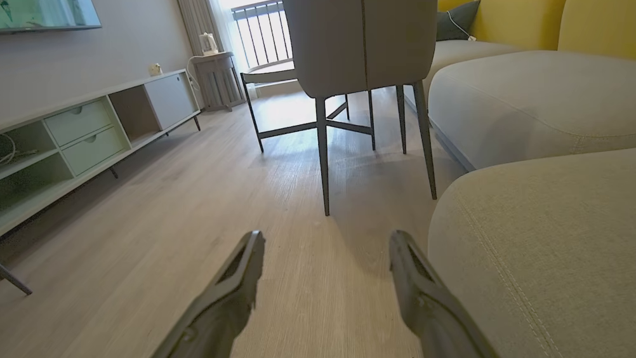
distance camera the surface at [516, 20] The camera is 1.74 m from the surface at [516, 20].
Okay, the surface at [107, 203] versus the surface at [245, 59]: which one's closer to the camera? That would be the surface at [107, 203].
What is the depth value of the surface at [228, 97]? The depth is 3.62 m.
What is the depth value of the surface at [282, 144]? Close to 2.02 m.
